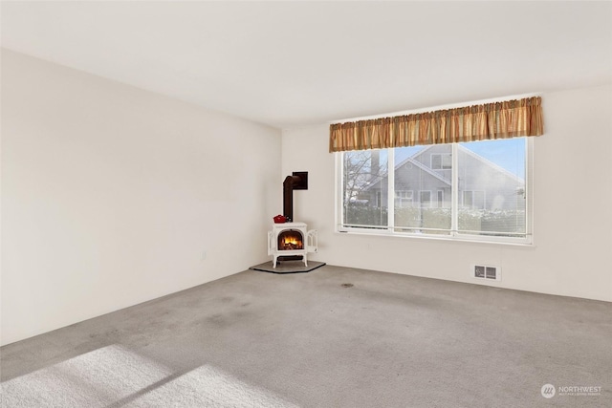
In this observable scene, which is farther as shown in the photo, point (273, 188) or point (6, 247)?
point (273, 188)

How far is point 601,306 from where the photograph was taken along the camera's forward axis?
12.0ft

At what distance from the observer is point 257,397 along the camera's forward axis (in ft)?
6.70

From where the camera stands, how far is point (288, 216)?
576cm

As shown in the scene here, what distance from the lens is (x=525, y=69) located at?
3.31 m

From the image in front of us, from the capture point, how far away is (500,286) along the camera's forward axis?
4434mm

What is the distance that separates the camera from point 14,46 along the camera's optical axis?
279cm

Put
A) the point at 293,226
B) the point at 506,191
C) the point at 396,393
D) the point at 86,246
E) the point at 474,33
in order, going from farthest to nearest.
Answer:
1. the point at 293,226
2. the point at 506,191
3. the point at 86,246
4. the point at 474,33
5. the point at 396,393

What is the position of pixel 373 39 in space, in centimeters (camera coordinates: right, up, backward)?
(54, 132, -265)

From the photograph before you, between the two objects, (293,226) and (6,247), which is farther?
(293,226)

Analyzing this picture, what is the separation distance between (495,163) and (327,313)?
3.12 m

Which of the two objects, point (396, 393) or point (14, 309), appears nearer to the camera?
point (396, 393)

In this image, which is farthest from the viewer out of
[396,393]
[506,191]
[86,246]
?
[506,191]

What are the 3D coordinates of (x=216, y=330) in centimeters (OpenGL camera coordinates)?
(-83, -117, -307)

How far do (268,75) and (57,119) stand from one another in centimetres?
205

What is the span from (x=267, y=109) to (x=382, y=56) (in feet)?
7.20

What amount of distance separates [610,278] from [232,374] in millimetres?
4308

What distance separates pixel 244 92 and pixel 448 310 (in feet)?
11.2

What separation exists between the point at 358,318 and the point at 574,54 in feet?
10.3

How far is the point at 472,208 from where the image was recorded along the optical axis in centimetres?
472

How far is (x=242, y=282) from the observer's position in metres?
4.74

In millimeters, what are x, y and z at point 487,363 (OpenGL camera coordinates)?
(1328, -1170, -2424)

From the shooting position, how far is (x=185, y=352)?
2.63 meters
